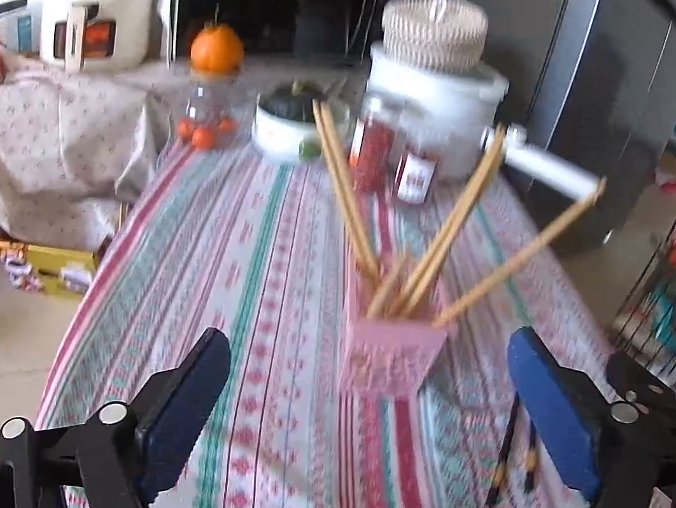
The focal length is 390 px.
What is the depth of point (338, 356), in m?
0.343
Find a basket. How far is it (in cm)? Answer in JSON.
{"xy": [436, 33], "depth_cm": 49.5}
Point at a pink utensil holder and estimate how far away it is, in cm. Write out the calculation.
Pixel: (387, 358)
Opposite edges: (345, 324), (452, 331)
Size in pixels = sqrt((452 - 345)^2 + (331 - 324)^2) = 107 px
Actual size: about 7.5 cm
Depth = focal length * actual size / size in pixels = 390 * 7.5 / 107 = 27.3 cm
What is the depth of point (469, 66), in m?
0.548
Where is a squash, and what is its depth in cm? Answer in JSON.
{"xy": [218, 50], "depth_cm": 49.9}
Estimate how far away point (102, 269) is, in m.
0.347
